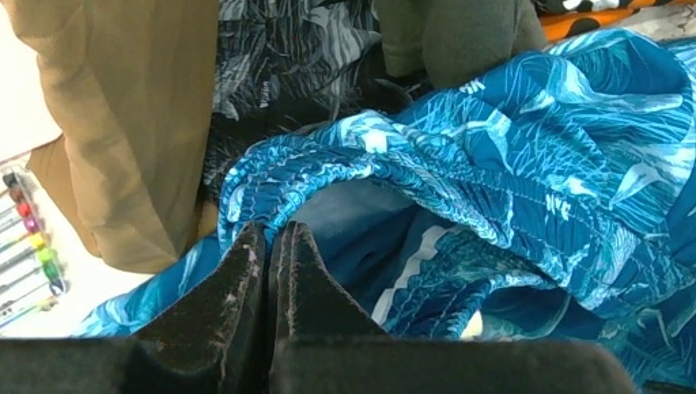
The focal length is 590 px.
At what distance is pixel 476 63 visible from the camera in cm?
27.5

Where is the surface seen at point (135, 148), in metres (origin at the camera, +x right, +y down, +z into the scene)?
(-0.086, -0.019, 0.230)

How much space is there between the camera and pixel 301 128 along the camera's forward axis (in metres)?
0.344

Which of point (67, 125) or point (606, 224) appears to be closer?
point (67, 125)

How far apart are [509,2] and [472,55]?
1.62 inches

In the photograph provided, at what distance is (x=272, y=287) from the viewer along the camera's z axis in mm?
101

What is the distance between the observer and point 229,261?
0.364ft

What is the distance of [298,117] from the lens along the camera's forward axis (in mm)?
343

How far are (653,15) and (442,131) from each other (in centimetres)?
22.7

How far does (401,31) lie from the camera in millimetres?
321

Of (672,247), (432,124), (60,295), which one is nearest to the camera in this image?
(432,124)

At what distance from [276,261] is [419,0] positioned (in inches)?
8.02

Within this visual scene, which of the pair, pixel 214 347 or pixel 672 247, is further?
pixel 672 247

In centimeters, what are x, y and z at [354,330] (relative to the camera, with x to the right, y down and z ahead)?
(0.1, 1.8, 8.1)

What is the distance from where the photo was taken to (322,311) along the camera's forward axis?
0.287 ft

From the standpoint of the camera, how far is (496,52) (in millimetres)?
264

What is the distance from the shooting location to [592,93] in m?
0.265

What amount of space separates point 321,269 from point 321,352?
7.4 centimetres

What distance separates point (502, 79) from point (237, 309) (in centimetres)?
19.5

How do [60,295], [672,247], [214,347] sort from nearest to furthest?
[214,347] → [672,247] → [60,295]

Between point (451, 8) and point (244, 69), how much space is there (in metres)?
0.133

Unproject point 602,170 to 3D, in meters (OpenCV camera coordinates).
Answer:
(0.109, -0.012, 0.259)

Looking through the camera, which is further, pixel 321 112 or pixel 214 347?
pixel 321 112
